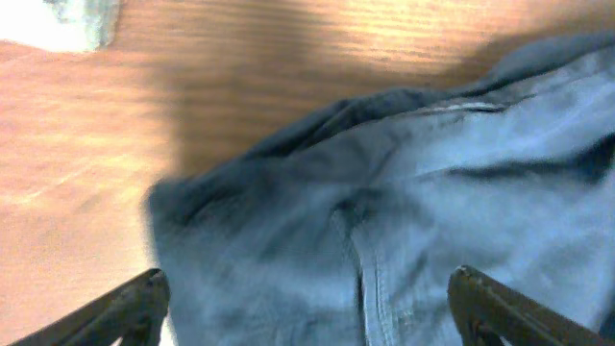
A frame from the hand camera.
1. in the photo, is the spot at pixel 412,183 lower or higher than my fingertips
higher
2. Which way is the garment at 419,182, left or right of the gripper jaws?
right
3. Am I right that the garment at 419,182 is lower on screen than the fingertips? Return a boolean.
false
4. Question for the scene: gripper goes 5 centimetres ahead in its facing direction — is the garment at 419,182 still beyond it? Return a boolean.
true
